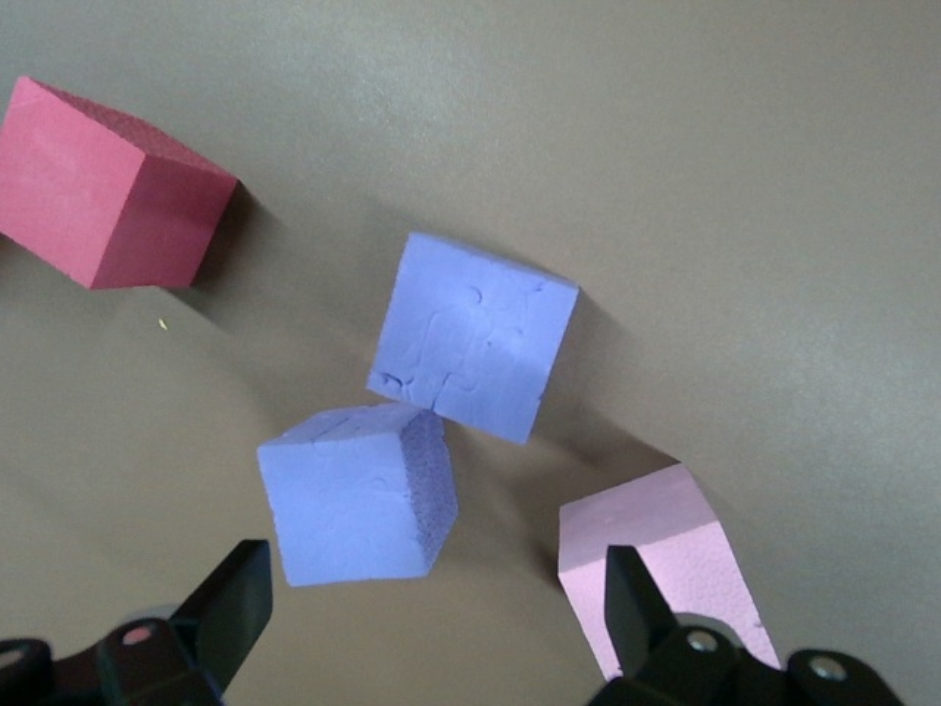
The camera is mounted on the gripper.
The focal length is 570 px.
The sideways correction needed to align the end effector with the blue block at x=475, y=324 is 1.0cm right.
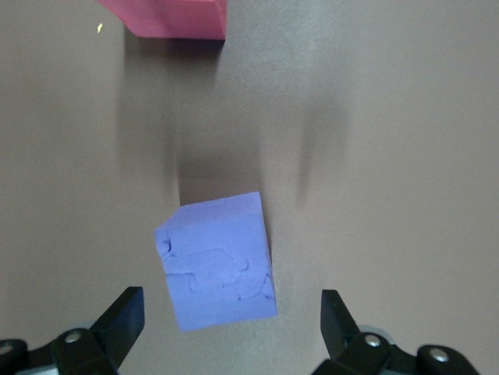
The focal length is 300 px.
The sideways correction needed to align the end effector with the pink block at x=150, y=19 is 4.6cm left.
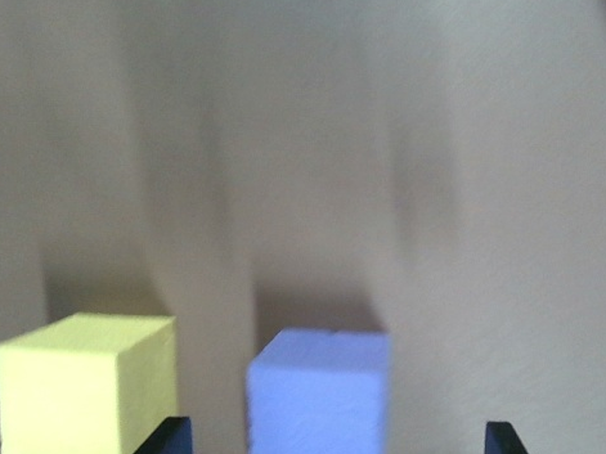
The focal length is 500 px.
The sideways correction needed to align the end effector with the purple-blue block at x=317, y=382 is 1.3cm left.
